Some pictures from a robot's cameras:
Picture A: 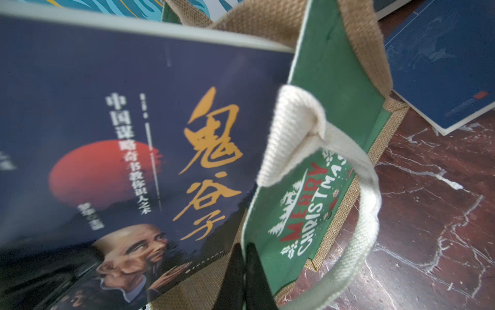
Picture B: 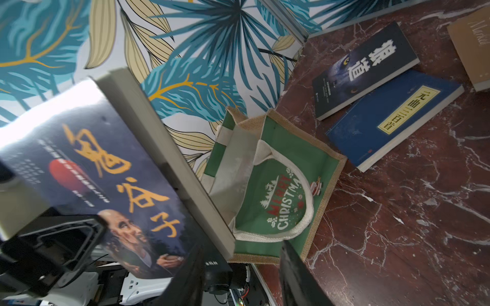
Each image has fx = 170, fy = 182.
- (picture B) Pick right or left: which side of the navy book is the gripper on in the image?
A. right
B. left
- B
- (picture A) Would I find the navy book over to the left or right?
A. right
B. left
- A
